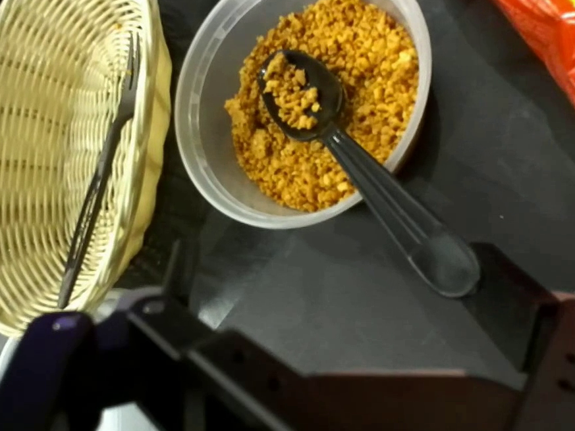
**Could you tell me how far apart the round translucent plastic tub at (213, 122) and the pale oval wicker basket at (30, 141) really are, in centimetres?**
15.1 centimetres

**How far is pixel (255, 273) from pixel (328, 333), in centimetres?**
4.9 centimetres

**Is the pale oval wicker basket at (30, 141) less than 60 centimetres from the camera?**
yes

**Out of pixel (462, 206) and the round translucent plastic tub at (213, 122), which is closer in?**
pixel (462, 206)

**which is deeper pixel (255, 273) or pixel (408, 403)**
pixel (255, 273)

